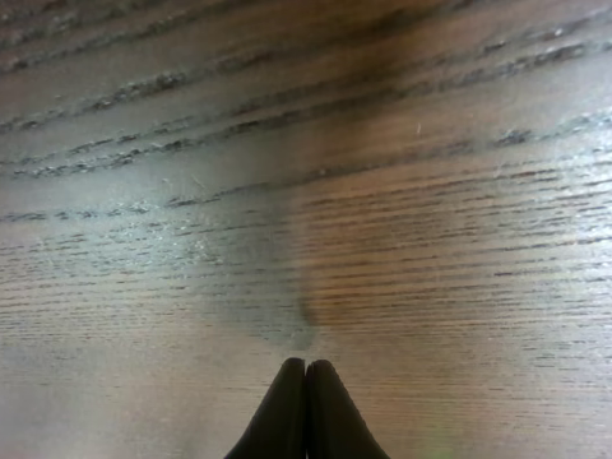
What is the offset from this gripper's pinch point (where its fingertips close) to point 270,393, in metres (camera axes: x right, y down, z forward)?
(-0.006, -0.005, -0.020)

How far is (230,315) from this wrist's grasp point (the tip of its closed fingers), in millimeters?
23

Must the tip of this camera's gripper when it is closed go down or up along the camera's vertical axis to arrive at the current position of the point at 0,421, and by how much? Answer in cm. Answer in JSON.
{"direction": "down", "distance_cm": 5.9}

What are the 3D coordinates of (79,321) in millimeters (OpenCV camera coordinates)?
(-62, 25, 113)

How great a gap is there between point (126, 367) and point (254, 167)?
95 millimetres

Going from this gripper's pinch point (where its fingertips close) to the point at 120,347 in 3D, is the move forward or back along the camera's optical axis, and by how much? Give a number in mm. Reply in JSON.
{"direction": "forward", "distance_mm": 25}

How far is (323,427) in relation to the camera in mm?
62

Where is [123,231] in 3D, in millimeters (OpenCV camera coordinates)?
(-37, 0, 83)

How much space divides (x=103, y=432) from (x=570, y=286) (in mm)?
194

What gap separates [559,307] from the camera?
7.7 cm

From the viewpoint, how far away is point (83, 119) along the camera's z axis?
0.065 metres

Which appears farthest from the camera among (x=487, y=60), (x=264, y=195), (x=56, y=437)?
(x=56, y=437)

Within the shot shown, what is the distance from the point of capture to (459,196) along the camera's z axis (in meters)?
0.063

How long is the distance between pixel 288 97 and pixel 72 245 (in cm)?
6.2

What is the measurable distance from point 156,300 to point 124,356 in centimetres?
3.8

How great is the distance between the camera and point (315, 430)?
0.064 meters

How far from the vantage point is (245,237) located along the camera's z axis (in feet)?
0.256

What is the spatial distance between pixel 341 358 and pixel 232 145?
0.205 ft

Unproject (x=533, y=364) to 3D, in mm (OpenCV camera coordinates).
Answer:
(50, 30, 90)

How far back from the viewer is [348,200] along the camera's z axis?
68 mm

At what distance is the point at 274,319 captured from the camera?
0.095m

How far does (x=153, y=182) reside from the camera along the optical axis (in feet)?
0.237

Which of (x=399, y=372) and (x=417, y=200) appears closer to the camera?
(x=417, y=200)

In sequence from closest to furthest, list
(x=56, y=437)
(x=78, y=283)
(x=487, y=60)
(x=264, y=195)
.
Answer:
1. (x=487, y=60)
2. (x=264, y=195)
3. (x=78, y=283)
4. (x=56, y=437)

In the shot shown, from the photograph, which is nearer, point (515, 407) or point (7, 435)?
point (515, 407)

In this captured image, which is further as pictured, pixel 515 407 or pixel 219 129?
pixel 515 407

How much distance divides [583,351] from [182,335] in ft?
0.303
